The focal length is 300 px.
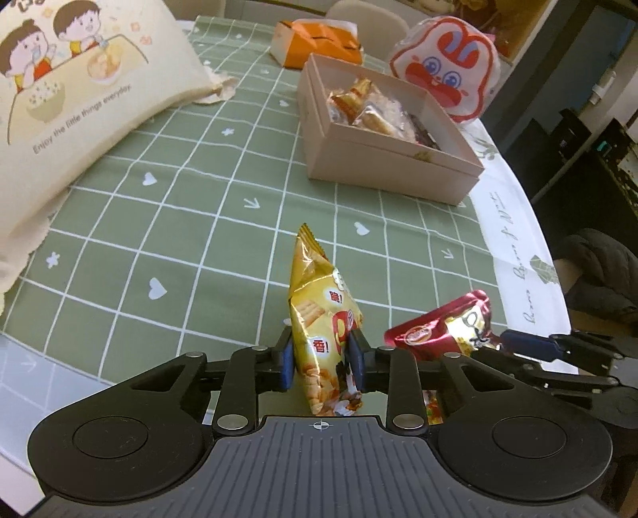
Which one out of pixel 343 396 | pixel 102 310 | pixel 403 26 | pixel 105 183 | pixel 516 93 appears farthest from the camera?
pixel 516 93

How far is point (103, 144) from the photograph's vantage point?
0.688 feet

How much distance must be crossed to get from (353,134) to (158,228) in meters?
0.184

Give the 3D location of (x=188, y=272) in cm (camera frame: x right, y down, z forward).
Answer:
(-9.3, 0.6, 20.0)

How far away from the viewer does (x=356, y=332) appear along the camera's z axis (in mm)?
132

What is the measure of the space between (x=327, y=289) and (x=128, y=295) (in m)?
0.140

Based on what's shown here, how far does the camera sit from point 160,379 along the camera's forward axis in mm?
76

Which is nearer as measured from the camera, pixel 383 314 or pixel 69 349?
pixel 69 349

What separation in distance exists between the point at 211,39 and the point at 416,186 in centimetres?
51.7

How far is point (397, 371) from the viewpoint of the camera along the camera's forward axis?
85 mm

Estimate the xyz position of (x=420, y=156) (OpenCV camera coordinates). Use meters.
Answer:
(0.103, -0.110, 0.279)

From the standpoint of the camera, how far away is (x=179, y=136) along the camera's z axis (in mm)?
271

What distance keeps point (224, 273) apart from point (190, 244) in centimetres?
3.7

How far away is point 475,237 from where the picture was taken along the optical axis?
1.083 feet

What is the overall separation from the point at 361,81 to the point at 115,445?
41.7 cm

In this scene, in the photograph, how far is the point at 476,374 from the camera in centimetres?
8.2

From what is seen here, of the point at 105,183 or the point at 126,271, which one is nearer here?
the point at 126,271

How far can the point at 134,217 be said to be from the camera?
207mm

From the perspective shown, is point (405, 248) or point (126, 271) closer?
point (126, 271)

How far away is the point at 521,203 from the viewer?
430 mm

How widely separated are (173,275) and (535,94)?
3.331 meters

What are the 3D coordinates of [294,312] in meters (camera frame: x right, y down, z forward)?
(-0.011, 0.022, 0.134)

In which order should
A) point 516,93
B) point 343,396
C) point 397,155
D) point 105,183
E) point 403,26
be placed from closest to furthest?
1. point 343,396
2. point 105,183
3. point 397,155
4. point 403,26
5. point 516,93
